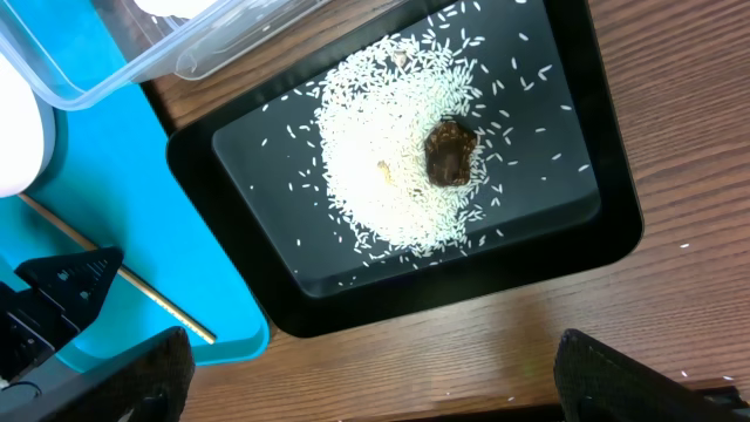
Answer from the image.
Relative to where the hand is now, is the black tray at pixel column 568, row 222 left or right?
Should be right.

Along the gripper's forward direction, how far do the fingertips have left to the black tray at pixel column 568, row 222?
Around 6.6 in forward.

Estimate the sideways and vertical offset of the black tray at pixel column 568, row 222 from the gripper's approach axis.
Go 5.4 in right and 1.9 in down.

